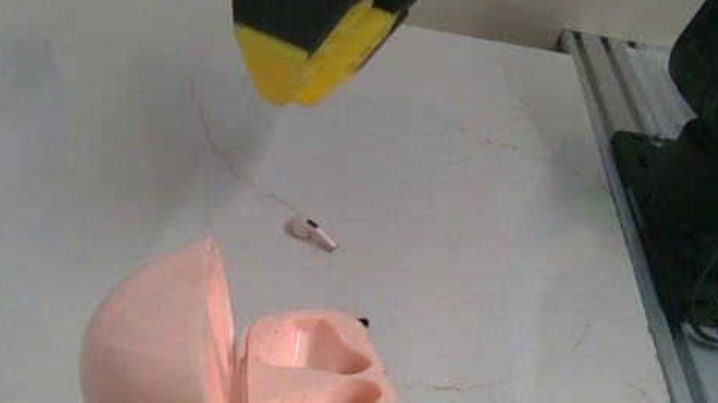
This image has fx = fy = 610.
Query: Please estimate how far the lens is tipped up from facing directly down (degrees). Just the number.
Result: 51
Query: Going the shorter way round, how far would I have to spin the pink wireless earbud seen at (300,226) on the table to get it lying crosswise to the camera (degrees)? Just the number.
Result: 36
